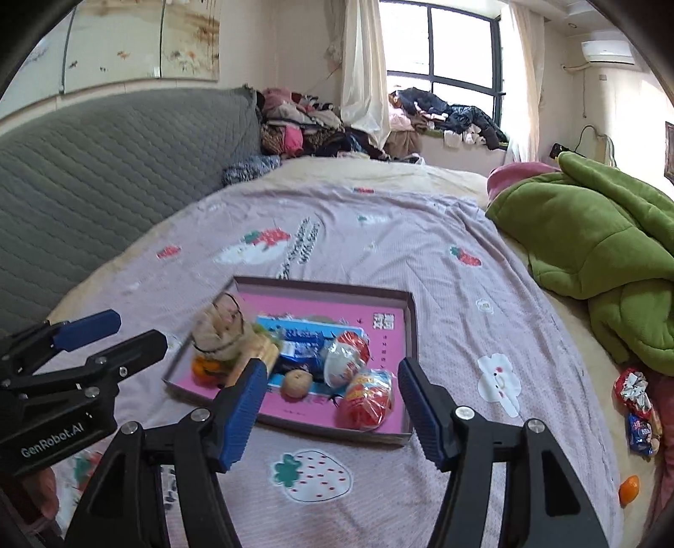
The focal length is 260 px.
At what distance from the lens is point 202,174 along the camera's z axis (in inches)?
40.98

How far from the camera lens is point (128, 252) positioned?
1.955 ft

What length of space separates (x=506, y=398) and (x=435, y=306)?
0.189m

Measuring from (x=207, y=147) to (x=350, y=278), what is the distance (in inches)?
42.93

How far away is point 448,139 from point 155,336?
2.832 m

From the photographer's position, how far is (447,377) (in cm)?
28.5

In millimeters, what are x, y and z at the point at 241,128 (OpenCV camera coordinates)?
(-564, -889, 1309)

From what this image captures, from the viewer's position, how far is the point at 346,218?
66.4 centimetres

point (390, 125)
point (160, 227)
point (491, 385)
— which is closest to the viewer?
point (491, 385)

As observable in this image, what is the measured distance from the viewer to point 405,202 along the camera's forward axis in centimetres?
75.0

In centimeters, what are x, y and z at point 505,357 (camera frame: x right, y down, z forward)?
(23.9, 11.3, 29.7)

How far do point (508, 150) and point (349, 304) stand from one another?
2.859 m

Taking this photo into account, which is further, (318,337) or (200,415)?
(318,337)

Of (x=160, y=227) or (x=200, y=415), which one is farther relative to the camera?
(x=160, y=227)

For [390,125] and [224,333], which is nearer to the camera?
[224,333]

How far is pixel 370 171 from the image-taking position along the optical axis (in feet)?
4.007

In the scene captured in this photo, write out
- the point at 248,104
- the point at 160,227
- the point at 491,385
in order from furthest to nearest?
1. the point at 248,104
2. the point at 160,227
3. the point at 491,385

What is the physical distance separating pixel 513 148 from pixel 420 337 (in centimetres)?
284.4

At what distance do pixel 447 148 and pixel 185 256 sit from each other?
2.631 meters

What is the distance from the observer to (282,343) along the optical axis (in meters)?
0.303

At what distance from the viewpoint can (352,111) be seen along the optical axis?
1998mm

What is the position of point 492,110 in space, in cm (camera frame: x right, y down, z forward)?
(195.4, -212.0, 236.8)

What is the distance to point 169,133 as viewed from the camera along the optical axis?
0.805m
